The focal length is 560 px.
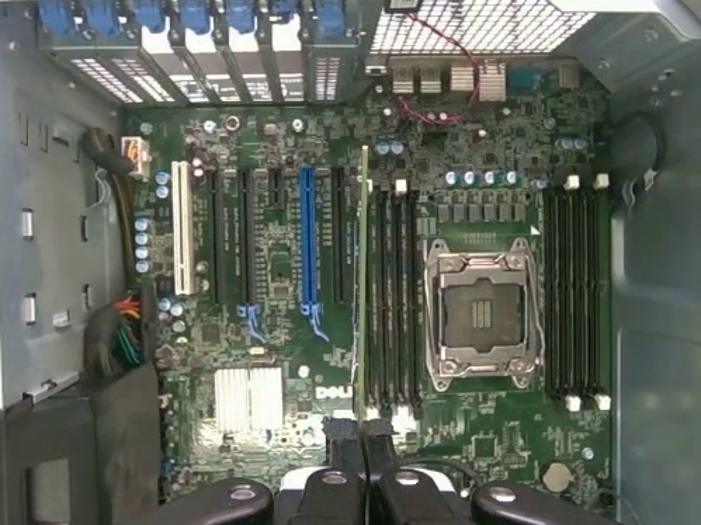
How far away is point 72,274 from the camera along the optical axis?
28.9cm

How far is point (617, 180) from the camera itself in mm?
374

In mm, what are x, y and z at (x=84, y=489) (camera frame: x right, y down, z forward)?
(-121, 103, 246)

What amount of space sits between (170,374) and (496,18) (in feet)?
0.956

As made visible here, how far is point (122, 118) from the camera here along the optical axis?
35.8 cm

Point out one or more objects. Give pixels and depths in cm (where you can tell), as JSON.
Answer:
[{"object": "ram", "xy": [363, 273]}, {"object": "open silver processor socket", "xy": [479, 309], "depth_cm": 37.6}]

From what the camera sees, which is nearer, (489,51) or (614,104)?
(489,51)

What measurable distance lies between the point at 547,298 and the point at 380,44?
0.201 metres

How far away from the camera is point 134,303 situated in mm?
337

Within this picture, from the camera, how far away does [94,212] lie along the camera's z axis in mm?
320

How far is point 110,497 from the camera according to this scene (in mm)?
264

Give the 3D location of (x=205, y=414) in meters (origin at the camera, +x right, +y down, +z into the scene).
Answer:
(-0.097, 0.103, 0.369)

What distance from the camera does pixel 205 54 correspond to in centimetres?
27.1

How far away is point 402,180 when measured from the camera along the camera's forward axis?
13.95 inches

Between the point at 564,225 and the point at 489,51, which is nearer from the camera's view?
the point at 489,51

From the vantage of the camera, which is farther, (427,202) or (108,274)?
(427,202)

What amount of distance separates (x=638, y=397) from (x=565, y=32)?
9.05 inches

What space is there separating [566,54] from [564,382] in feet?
0.702
